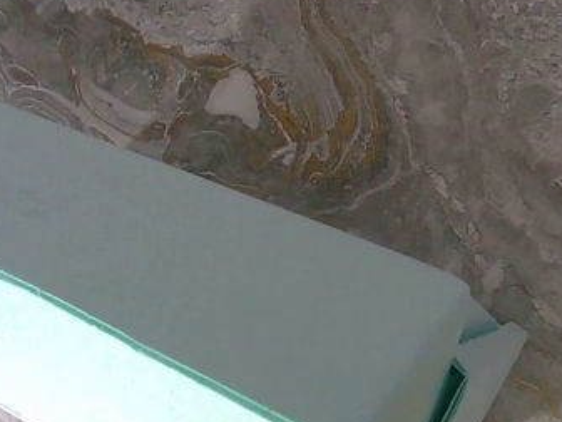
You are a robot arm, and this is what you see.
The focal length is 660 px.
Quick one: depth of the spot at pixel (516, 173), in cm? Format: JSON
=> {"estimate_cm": 18.7}
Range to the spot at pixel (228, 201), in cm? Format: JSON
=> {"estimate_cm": 11.3}
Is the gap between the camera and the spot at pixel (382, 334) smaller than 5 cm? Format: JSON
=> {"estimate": false}
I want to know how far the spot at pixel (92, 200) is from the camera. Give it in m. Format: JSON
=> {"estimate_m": 0.115}
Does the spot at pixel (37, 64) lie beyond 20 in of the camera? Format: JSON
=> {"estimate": false}
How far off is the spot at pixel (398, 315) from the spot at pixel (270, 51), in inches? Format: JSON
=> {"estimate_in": 6.0}
